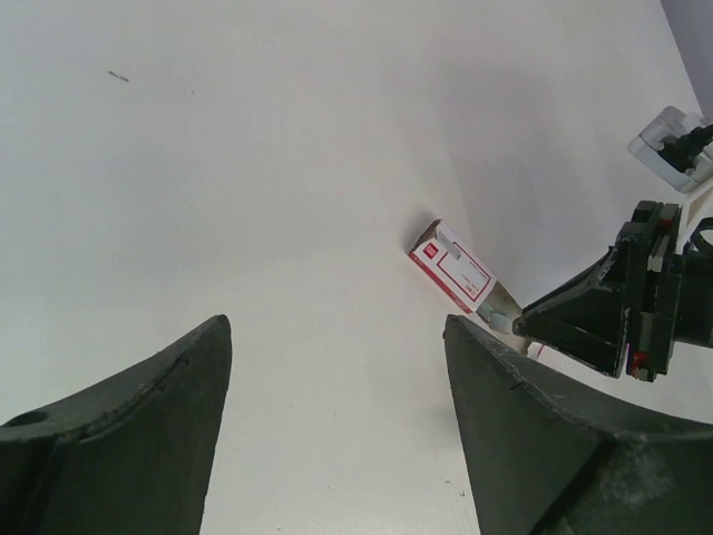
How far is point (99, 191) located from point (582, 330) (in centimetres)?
32.0

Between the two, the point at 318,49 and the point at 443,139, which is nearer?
the point at 318,49

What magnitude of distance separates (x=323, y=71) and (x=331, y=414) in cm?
25.9

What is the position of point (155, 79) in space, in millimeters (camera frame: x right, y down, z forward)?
(-134, -125, 316)

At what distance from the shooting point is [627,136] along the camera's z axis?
0.55 meters

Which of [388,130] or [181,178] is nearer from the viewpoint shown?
[181,178]

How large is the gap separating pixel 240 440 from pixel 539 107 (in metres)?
0.42

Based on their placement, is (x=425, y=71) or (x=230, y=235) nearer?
(x=230, y=235)

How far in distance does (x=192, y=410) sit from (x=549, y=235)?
0.41 metres

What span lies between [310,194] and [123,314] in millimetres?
148

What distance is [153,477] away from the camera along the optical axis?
85mm

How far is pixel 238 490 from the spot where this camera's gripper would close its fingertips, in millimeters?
179

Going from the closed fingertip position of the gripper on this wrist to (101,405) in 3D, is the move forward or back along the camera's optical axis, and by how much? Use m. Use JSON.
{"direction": "back", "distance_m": 0.070}

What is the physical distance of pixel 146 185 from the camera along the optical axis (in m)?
0.30

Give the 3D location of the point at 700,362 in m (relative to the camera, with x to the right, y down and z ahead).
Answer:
(0.355, 0.099, 0.500)

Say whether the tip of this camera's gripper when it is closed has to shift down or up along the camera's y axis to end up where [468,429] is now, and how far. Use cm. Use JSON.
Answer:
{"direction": "down", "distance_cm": 2.2}

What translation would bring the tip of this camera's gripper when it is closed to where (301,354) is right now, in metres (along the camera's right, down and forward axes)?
(-0.030, 0.038, 0.163)

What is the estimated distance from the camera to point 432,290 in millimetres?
373

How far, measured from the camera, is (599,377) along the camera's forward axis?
1.410 ft

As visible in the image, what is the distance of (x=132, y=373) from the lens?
0.317 feet

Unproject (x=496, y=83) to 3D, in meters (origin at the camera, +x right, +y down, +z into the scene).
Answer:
(0.135, -0.178, 0.468)

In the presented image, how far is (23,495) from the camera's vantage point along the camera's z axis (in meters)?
0.05

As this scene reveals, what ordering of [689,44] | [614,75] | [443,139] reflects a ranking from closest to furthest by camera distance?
[443,139], [614,75], [689,44]

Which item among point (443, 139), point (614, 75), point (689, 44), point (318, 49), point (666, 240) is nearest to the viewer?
point (666, 240)

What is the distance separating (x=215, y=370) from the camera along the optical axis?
0.415ft

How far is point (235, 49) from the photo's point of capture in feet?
1.15

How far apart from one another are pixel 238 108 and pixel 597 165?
1.231 feet
